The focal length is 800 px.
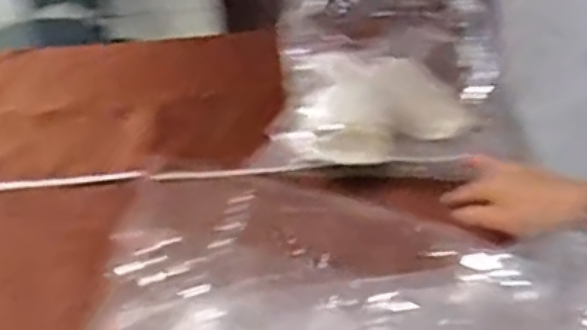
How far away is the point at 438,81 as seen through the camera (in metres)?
0.975

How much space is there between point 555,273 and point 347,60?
1.452 ft

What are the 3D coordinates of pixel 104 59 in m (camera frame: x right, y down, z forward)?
(-0.278, -0.156, 1.187)

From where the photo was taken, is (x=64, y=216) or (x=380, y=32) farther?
(x=380, y=32)

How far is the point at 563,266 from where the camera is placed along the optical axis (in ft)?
1.901

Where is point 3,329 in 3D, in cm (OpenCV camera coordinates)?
(-26.6, 15.1, 75.0)

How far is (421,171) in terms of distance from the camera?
838 millimetres

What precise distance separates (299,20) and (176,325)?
1.718 feet

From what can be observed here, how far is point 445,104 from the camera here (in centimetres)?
96.1

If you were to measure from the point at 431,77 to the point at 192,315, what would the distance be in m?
0.486

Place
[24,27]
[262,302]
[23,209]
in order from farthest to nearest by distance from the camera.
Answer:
[24,27] → [23,209] → [262,302]

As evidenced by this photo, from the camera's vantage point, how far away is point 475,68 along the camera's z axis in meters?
1.032

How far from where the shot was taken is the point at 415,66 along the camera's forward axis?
96.8 cm

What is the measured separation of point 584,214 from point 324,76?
0.427 meters

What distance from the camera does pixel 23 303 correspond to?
772 mm

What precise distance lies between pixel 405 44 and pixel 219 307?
1.587ft

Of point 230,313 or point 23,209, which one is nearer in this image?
point 230,313

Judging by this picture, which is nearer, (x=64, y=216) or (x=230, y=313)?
(x=230, y=313)

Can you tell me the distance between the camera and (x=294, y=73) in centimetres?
95.5

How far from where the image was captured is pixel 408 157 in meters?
0.875

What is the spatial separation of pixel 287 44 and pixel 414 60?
6.43 inches

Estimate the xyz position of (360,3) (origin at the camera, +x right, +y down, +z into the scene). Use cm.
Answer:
(8.4, -20.4, 100.9)

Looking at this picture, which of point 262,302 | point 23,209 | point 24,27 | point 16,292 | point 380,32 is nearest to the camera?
point 262,302
